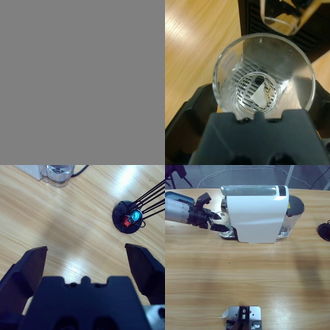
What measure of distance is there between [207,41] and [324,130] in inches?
8.52

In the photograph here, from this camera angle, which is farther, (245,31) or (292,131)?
(245,31)

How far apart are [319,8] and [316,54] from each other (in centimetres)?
4.4

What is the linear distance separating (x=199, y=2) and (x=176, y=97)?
0.19 m

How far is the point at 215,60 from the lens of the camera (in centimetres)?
19.5

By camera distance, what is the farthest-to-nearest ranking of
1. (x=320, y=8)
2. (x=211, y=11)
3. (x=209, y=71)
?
(x=211, y=11) → (x=209, y=71) → (x=320, y=8)

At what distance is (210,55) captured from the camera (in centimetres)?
19.8

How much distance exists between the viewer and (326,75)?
0.19 m

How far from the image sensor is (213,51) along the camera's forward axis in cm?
20.0

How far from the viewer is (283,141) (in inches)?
1.66

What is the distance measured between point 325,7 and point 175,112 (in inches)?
8.34

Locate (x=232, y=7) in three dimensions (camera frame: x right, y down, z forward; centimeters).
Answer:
(-3.0, -15.1, 22.7)

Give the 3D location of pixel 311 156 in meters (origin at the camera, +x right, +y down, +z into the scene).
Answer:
(0.024, 0.028, 0.037)

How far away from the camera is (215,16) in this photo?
0.22 m

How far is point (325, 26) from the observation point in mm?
69

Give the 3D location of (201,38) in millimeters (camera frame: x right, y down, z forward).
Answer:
(-83, -80, 206)

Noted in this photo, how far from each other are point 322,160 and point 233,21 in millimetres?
242

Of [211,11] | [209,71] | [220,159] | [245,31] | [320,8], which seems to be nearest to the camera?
[220,159]

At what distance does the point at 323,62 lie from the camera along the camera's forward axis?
0.20 metres

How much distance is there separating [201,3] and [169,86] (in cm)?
17.4

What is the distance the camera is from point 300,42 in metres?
0.09

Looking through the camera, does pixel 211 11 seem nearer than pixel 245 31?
No

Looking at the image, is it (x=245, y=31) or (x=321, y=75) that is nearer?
(x=245, y=31)
